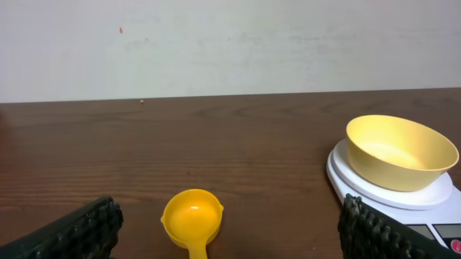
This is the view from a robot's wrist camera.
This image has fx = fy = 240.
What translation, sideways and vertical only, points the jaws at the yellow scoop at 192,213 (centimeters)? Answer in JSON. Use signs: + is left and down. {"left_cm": 4.7, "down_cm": 14.3}
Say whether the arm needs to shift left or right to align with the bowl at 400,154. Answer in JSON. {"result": "right"}
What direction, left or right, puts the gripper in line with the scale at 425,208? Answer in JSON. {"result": "right"}
